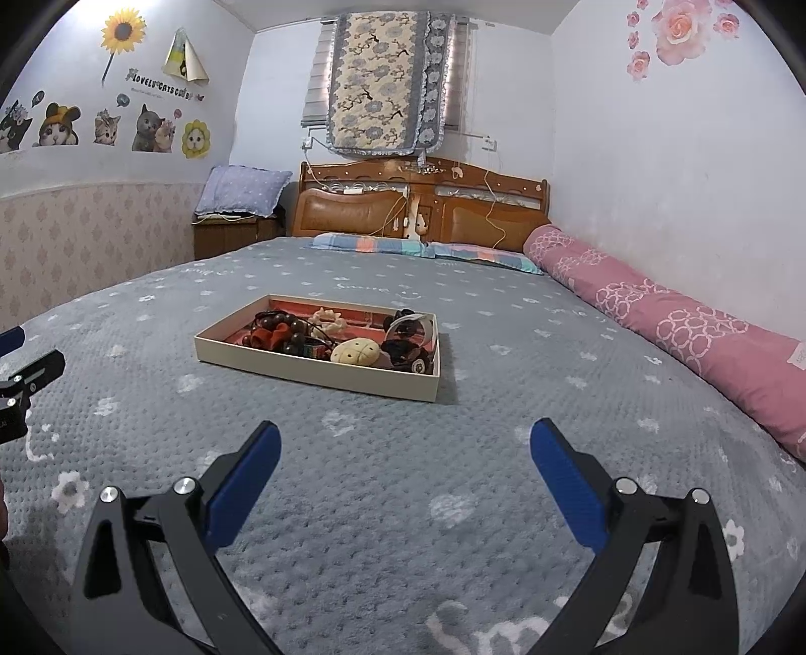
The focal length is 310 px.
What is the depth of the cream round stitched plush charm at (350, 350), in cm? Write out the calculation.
True span ≈ 6.0 cm
Endpoints: (334, 348), (380, 354)
Span in the image = √((380 − 334)² + (354 − 348)²) = 46 px
Distance = focal length × true span ÷ span in the image = 310 × 6.0 ÷ 46 = 40.4 cm
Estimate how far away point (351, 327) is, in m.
0.547
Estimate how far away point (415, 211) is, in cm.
195.8
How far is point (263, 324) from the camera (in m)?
0.412
